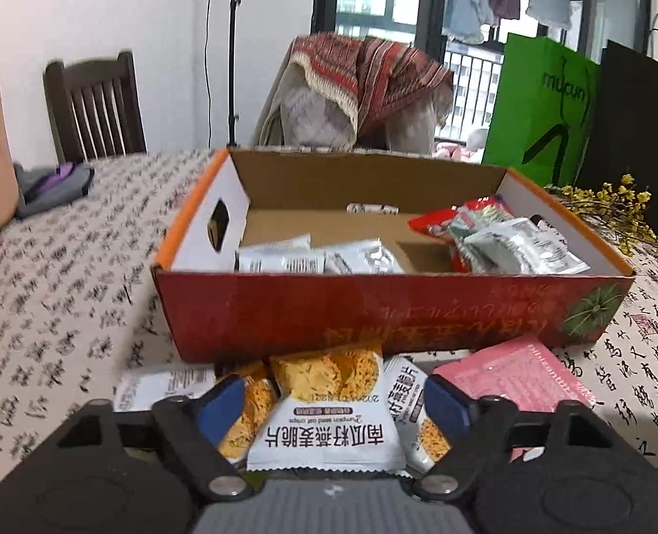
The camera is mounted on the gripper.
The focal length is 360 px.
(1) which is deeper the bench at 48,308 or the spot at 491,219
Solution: spot at 491,219
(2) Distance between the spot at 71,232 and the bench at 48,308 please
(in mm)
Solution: 147
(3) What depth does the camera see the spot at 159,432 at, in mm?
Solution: 77
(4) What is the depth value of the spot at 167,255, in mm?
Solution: 181
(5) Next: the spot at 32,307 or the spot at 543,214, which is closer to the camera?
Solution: spot at 32,307
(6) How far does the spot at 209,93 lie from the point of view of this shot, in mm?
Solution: 1525
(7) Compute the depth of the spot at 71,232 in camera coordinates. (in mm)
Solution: 344
